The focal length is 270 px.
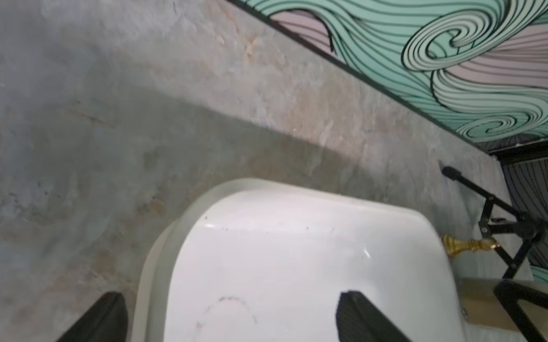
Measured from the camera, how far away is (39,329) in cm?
11.7

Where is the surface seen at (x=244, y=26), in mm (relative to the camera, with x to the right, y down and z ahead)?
(-29, -129, 251)

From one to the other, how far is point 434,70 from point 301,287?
1.256 ft

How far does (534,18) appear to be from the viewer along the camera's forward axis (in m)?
0.371

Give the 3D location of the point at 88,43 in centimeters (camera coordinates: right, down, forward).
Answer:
(-12.0, -7.7, 15.5)

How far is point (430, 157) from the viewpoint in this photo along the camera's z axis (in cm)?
46.0

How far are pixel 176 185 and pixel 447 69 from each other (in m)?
0.446

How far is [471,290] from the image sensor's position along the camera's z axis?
1.305ft

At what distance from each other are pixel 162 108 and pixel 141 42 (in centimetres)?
4.9

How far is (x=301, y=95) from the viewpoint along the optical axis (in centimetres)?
28.5

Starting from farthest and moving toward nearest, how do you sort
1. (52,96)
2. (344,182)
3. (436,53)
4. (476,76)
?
(476,76) → (436,53) → (344,182) → (52,96)

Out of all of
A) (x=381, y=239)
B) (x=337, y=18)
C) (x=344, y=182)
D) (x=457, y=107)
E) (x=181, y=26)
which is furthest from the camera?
(x=457, y=107)

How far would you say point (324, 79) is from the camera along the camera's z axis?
0.318 meters

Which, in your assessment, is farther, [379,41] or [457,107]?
[457,107]

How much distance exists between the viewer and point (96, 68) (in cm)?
15.5

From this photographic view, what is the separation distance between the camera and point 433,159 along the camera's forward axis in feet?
1.530

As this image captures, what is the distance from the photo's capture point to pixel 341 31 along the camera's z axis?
344mm

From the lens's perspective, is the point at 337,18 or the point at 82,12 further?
the point at 337,18

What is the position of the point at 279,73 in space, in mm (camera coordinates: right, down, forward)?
(4, -91, 269)

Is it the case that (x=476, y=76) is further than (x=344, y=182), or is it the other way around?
(x=476, y=76)

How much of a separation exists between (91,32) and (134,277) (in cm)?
14.7

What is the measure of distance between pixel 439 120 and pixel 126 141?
1.966 feet

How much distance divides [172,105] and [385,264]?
226 millimetres
